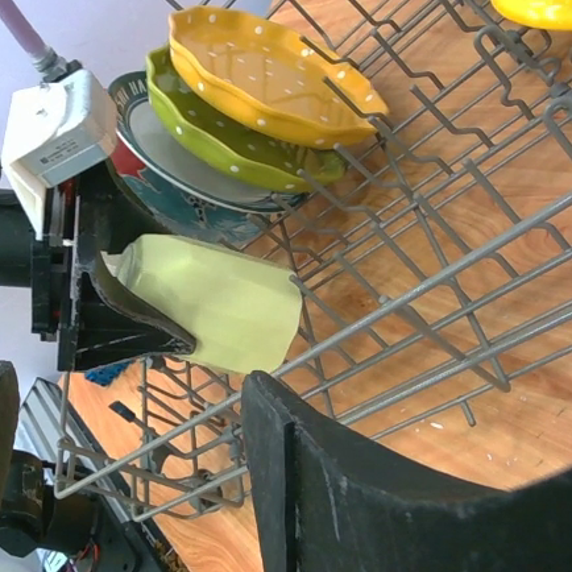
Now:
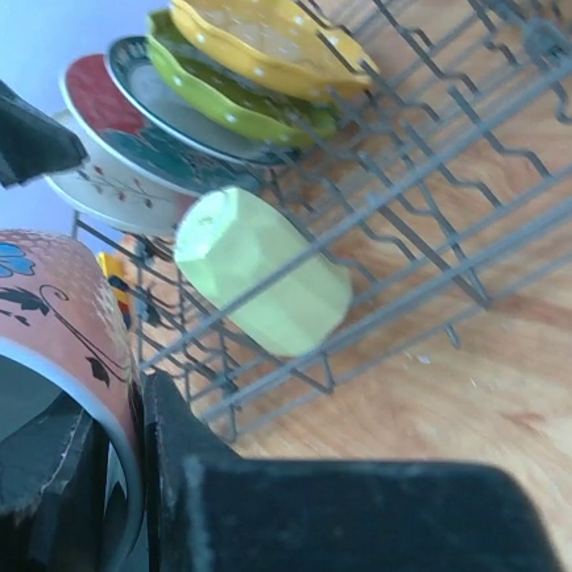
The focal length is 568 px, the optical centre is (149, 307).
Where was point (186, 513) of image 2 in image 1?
on the gripper
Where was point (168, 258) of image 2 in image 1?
hidden
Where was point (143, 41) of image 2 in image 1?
[143, 79]
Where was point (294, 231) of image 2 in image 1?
[302, 297]
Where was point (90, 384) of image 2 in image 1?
moved
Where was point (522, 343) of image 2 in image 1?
[542, 420]
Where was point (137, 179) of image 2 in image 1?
hidden
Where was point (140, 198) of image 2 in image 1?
hidden
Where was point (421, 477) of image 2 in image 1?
on the gripper
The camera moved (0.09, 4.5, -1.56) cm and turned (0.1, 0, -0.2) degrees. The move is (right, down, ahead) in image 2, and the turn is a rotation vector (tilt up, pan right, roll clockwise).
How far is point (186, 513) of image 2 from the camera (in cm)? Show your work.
Same point in image 1: it moves with the camera, so can't triangulate
Estimated depth ~ 3.3 cm
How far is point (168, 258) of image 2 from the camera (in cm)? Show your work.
Same point in image 1: hidden, so can't triangulate
Estimated depth ~ 61.6 cm
